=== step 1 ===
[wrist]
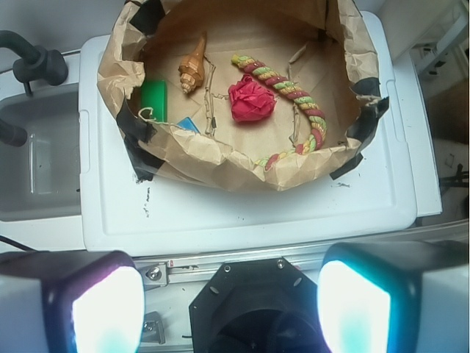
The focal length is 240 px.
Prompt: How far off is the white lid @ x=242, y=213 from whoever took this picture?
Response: Approximately 11.5in.

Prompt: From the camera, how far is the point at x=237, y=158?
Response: Its depth is about 7.3in.

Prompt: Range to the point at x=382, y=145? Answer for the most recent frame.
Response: The point at x=382, y=145 sits about 11.6in away.

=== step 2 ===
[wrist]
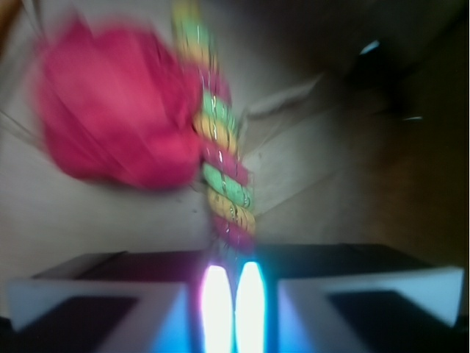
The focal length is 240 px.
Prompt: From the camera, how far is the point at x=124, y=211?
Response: That's 4.1in.

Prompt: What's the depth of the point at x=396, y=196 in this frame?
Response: The point at x=396, y=196 sits about 4.1in away.

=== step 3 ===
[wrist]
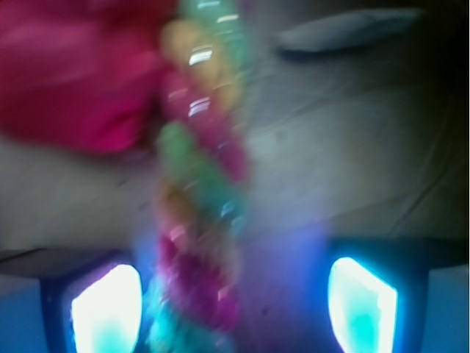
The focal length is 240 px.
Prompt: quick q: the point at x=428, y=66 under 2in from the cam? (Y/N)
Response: N.

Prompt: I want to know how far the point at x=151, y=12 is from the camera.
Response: Estimated at 2.1in.

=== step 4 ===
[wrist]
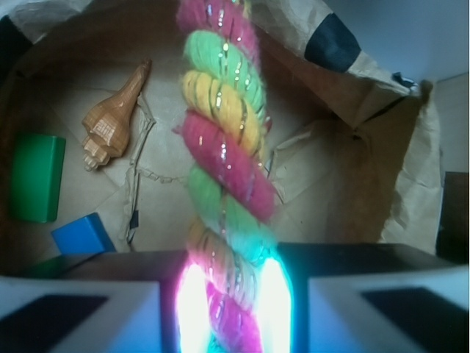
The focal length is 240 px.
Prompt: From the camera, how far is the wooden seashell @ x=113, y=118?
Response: Somewhere near 6.2in.

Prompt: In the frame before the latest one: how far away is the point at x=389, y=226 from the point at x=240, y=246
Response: That's roughly 1.7in.

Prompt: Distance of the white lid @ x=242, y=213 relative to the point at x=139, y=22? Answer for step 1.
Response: About 8.8in.

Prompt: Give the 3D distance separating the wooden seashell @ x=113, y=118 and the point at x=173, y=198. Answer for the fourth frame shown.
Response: I get 2.8in.

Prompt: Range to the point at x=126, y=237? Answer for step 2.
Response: Roughly 4.1in from the viewpoint.

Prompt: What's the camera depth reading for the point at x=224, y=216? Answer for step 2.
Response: Maybe 4.1in.

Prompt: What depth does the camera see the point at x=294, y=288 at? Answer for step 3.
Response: About 2.6in from the camera.

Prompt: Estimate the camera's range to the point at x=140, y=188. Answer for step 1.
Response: Roughly 11.8in.

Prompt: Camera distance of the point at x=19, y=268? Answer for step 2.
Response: It's 3.7in away.

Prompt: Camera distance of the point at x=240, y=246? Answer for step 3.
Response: It's roughly 2.5in from the lens.

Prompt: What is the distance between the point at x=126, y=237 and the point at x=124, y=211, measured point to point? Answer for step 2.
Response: Just about 0.5in.

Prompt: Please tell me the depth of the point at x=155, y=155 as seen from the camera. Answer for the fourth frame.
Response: That's 7.3in.

